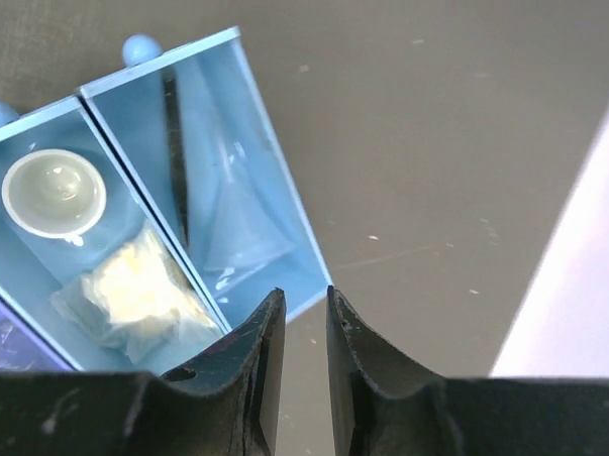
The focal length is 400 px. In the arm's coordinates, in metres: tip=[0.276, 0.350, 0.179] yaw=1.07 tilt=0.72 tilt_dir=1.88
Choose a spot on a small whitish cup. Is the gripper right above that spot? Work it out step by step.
Small whitish cup: at (55, 196)
Spot straight below the gripper: (192, 203)
Gap right in the picture: about -0.078 m
Gap up in the picture: about 0.015 m
Picture right, in the arm's axes = (cos(yaw), sin(yaw)) = (cos(1.07), sin(1.07)) = (0.480, 0.877)
Picture up, in the arm's axes = (-sin(yaw), cos(yaw)) = (-0.877, 0.480)
Move = gap right * picture right + gap up * picture up = -0.078 * (0.480, 0.877) + 0.015 * (-0.877, 0.480) = (-0.051, -0.061) m
New position = tip + move = (0.276, 0.350) + (-0.051, -0.061) = (0.225, 0.289) m
Length of the move = sqrt((-0.051)^2 + (-0.061)^2) = 0.080 m
Lined up (within 0.02 m)? 0.080 >= 0.02, so no
